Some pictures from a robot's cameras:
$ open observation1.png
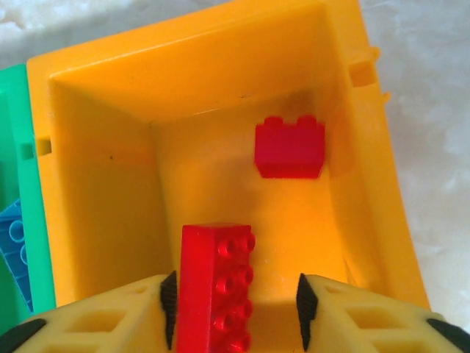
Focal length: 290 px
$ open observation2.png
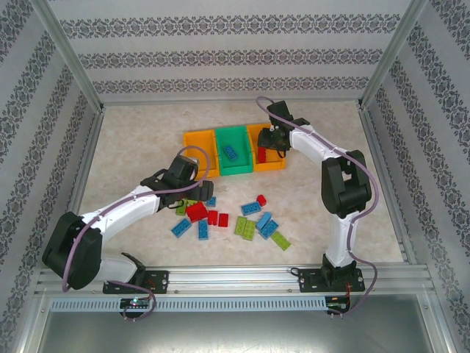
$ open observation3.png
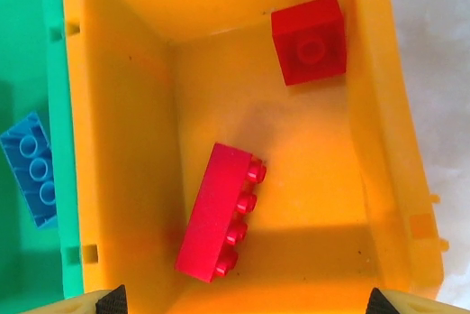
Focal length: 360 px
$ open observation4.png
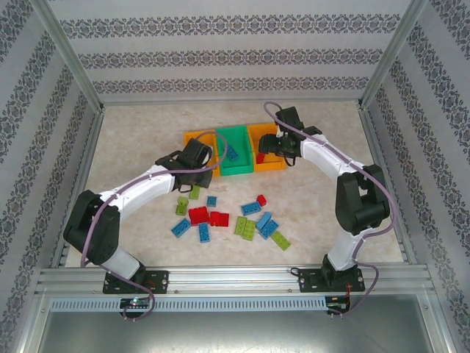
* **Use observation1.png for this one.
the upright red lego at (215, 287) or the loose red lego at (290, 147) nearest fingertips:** upright red lego
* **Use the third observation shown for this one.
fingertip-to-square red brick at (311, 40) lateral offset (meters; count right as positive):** 0.03
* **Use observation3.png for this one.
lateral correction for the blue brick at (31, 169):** left
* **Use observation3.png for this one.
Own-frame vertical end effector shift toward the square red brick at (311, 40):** up
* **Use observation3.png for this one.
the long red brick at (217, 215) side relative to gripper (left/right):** left
